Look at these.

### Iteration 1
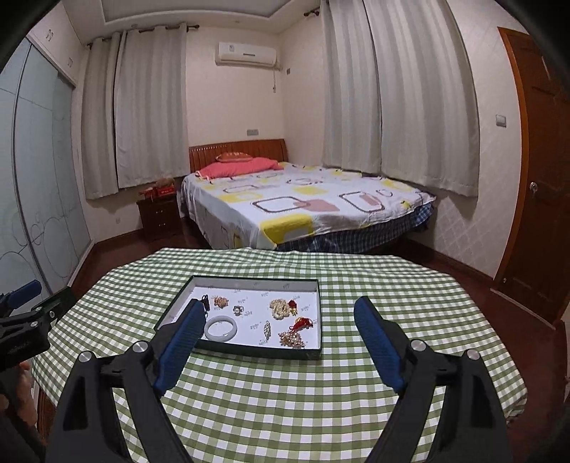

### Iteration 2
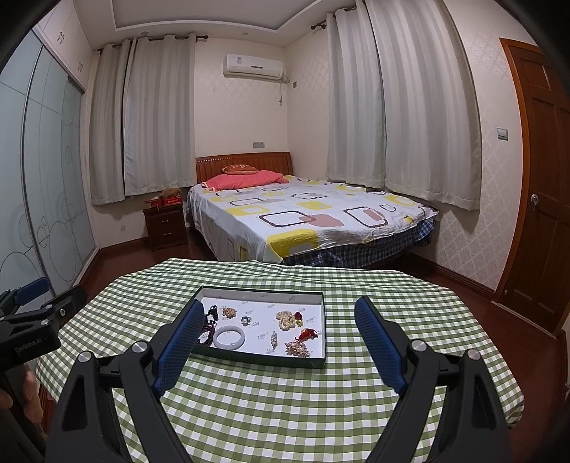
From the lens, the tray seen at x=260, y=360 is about 36.4 cm away.
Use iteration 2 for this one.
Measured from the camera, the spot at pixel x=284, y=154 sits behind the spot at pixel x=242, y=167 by 59.3 cm.
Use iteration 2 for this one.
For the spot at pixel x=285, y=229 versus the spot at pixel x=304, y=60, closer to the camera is the spot at pixel x=285, y=229.
